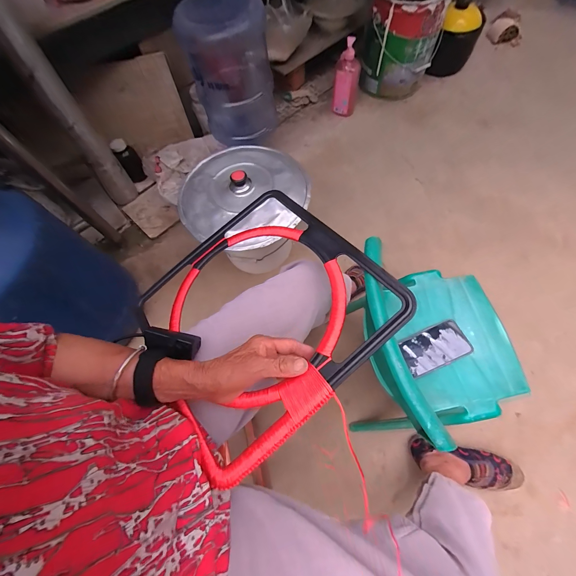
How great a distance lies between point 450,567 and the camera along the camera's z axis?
33.5 centimetres

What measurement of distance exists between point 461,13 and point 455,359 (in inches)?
56.01

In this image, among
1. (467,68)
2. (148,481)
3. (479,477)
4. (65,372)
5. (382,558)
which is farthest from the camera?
(467,68)

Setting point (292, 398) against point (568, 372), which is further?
point (568, 372)

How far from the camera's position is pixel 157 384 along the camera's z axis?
32.0cm

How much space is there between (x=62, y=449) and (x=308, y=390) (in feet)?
0.741

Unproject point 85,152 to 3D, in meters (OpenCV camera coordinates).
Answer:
(-0.660, -0.443, 0.900)

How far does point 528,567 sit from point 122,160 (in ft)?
5.621

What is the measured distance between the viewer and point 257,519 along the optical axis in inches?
14.52

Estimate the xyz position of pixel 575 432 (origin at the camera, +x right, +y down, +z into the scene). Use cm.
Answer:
(78.5, 39.5, 75.3)

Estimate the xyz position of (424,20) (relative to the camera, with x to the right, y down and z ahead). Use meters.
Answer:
(0.484, -0.951, 0.979)

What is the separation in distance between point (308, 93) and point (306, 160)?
1.301 ft

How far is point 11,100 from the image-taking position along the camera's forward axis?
77.8cm

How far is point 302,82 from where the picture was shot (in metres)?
1.258

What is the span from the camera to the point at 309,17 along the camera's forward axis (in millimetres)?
1093

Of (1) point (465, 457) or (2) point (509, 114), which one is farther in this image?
(2) point (509, 114)

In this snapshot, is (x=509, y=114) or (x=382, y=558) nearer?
(x=382, y=558)

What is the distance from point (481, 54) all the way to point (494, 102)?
338mm

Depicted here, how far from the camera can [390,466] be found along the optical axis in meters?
0.709

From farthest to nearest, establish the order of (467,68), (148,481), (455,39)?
1. (467,68)
2. (455,39)
3. (148,481)

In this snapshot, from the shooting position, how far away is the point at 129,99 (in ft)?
3.314

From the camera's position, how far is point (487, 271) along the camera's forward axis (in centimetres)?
94.5

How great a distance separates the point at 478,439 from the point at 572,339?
1.440ft
